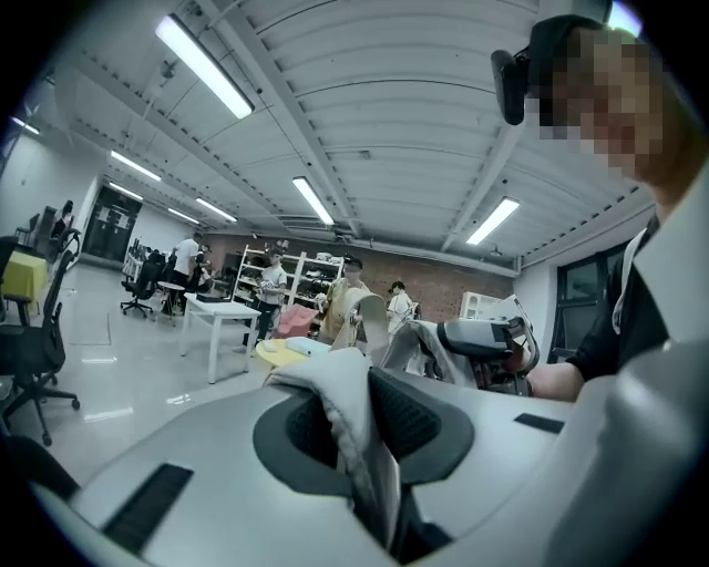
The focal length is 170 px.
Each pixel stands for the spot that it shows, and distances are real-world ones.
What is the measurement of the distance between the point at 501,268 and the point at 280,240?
18.769 ft

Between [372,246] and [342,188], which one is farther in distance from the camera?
[372,246]

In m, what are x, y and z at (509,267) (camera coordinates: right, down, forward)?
(3.664, -0.420, 3.242)

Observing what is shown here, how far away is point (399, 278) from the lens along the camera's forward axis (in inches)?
152.01

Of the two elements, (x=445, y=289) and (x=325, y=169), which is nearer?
(x=325, y=169)

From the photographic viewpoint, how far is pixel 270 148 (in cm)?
184.0

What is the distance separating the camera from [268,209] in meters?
3.526

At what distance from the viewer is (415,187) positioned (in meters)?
2.154

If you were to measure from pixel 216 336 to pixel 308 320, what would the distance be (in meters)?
1.883

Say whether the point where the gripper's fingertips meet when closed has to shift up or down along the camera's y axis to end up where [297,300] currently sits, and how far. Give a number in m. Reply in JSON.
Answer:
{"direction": "down", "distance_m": 0.326}

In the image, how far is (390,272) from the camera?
3.925 meters

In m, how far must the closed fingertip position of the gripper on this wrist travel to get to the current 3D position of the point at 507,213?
2.427

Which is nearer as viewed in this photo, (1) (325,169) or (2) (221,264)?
(1) (325,169)

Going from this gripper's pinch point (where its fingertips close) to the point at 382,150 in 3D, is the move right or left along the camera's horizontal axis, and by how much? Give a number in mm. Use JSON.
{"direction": "right", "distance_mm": 283}

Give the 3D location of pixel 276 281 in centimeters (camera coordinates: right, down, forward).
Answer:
(-129.1, -4.5, 248.7)

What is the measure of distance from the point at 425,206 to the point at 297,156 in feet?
6.990

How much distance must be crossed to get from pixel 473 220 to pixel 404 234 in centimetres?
154.8

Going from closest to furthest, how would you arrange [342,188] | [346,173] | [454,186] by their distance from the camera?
1. [454,186]
2. [346,173]
3. [342,188]

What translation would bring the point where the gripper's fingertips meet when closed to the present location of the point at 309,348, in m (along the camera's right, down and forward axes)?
(-0.383, 0.440, 1.110)

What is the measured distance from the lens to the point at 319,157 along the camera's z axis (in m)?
1.789

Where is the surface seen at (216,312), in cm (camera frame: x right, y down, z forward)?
(-137.4, 27.4, 132.9)

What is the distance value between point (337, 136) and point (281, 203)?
7.961ft

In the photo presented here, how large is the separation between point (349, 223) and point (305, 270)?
1586mm

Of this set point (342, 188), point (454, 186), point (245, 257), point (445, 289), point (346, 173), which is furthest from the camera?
point (245, 257)

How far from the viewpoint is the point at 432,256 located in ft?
11.326

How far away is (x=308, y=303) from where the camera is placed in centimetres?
378.7

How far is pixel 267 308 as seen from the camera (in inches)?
97.08
